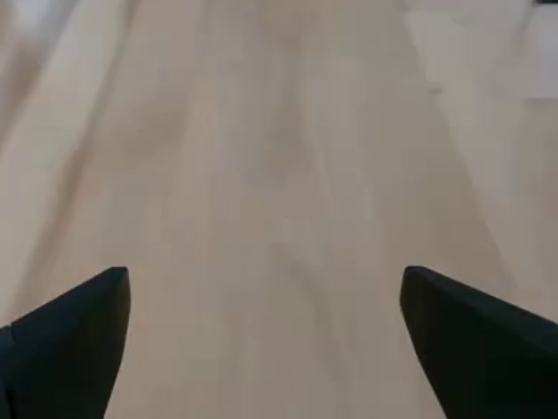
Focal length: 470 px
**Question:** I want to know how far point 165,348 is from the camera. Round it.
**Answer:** 17 centimetres

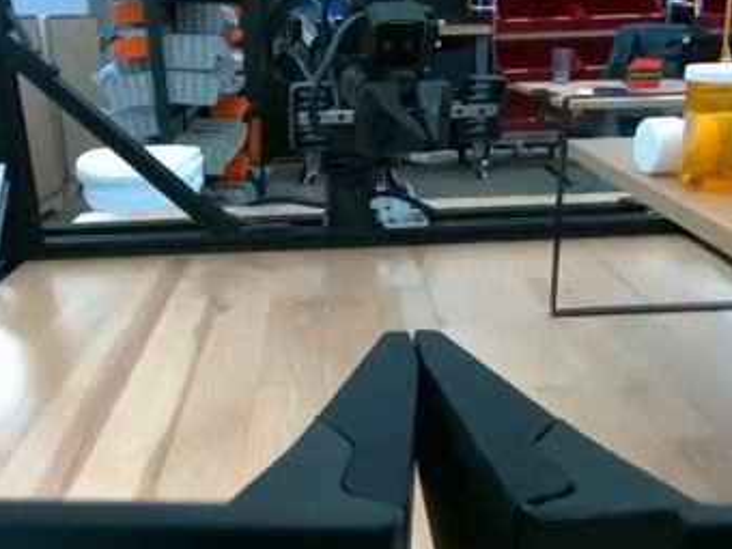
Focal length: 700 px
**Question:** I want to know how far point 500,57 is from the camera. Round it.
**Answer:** 409 centimetres

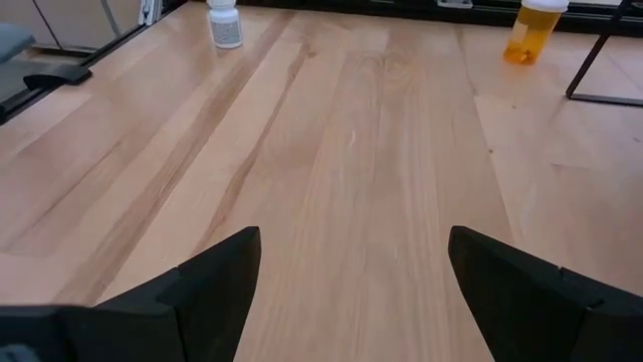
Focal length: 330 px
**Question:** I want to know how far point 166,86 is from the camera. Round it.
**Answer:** 33 centimetres

